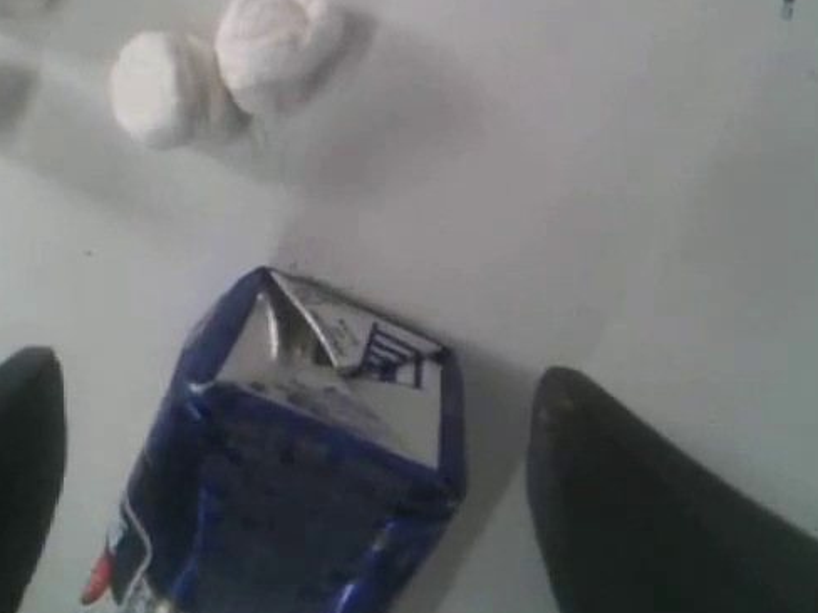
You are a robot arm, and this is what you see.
how much up/down does the arm need to go, in the gripper's own frame, to face the blue-white carton @ x=305, y=489 straight on
Answer: down: 0.3 inches
